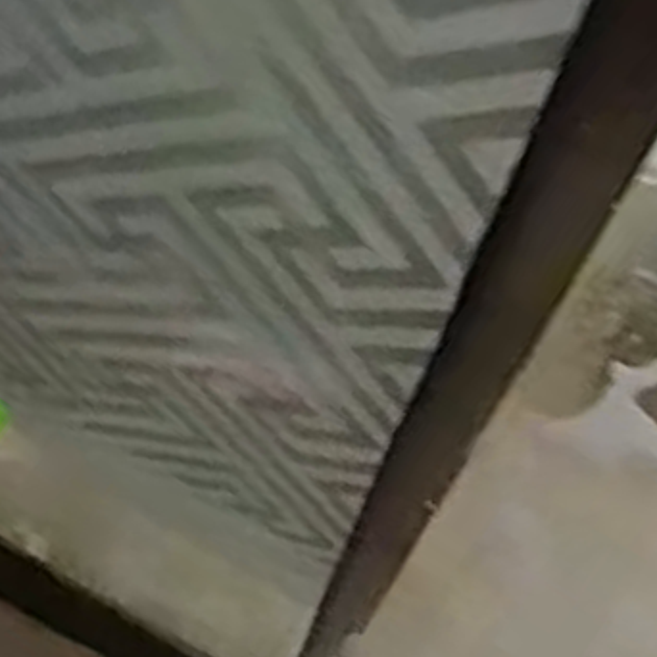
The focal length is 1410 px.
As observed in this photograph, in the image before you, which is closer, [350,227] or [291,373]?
[350,227]

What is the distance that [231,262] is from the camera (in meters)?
0.649

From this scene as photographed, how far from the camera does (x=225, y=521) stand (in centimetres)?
148.8

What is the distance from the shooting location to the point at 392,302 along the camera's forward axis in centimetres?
61.0

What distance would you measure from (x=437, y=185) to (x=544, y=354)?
9.3 centimetres

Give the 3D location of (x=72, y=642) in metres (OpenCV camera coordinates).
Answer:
(-0.275, 0.338, 1.489)

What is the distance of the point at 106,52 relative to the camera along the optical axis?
21.94 inches

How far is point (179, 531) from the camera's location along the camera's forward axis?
58.86 inches

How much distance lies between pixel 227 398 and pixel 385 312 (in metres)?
0.188

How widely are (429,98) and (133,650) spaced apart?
1119 mm

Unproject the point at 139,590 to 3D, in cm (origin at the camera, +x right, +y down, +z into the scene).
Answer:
(-20.3, 28.2, 149.9)

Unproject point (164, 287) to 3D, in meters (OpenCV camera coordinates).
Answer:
(-0.083, -0.021, 0.713)

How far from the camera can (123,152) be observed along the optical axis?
618 mm

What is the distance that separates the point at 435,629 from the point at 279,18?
996 mm

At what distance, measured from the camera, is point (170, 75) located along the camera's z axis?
0.550 m

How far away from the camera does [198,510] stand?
1.500 metres

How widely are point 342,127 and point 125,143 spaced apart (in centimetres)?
13.1

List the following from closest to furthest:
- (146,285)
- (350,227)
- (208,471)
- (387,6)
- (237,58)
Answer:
(387,6) < (237,58) < (350,227) < (146,285) < (208,471)

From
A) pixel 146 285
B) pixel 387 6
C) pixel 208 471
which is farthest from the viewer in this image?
pixel 208 471

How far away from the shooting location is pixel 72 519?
4.951 ft

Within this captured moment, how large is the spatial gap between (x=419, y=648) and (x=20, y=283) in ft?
2.490

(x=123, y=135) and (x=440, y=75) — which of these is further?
(x=123, y=135)

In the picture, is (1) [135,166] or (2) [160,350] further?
(2) [160,350]
